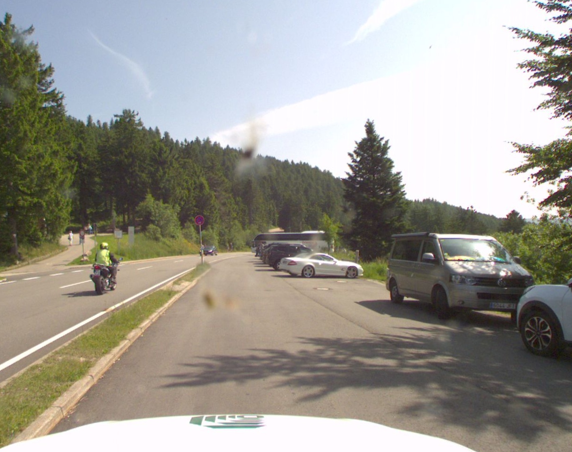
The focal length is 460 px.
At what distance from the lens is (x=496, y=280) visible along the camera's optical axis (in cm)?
1026

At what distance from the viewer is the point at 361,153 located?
38.3m

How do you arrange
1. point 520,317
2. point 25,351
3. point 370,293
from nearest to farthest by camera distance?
point 25,351 → point 520,317 → point 370,293

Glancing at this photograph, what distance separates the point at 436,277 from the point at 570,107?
4.21 m

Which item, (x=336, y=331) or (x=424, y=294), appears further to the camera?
(x=424, y=294)

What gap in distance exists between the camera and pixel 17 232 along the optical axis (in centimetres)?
3676

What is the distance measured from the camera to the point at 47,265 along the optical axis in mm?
35492

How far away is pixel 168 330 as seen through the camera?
26.3 ft

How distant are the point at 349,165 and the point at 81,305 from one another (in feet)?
103

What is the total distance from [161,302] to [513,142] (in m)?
9.57

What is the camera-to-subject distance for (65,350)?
5784 mm

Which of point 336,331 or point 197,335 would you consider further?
point 336,331

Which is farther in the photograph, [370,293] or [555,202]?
[370,293]

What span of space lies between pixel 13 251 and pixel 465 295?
35521 millimetres

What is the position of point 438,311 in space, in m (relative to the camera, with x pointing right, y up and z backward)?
(3.28, -1.89, -10.70)

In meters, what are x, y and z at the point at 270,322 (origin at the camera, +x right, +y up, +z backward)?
(-0.37, -1.93, -9.19)

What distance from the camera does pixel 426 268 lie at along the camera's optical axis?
11.7 metres

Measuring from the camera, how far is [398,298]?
13641mm

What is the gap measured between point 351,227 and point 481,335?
31831mm

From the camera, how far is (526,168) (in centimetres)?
1351

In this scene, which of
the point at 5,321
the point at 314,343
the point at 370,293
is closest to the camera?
the point at 314,343

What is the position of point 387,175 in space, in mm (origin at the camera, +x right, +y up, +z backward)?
(7685, 3902, -37837)

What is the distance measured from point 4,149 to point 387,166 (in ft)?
97.9
